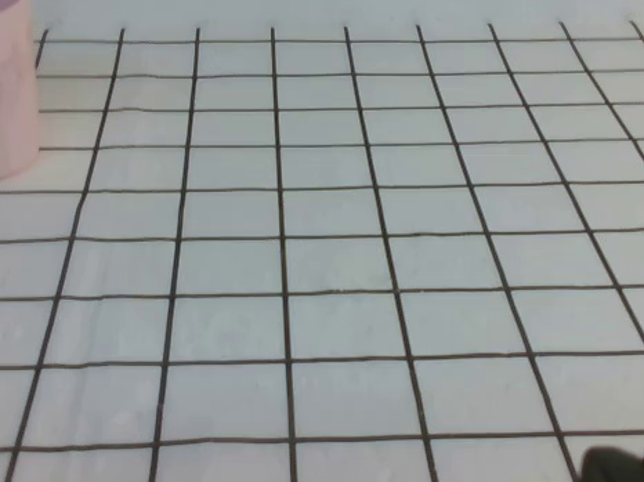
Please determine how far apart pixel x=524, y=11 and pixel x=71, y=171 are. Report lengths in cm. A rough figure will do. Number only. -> 33
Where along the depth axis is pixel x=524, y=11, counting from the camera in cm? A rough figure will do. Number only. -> 59
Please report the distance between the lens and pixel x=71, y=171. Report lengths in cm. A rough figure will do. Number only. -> 45
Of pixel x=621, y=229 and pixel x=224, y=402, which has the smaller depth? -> pixel x=224, y=402
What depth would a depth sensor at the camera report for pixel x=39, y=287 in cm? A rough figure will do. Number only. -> 38
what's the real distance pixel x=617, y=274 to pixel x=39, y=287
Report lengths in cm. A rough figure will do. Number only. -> 27
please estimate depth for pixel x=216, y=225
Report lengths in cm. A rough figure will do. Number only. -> 42
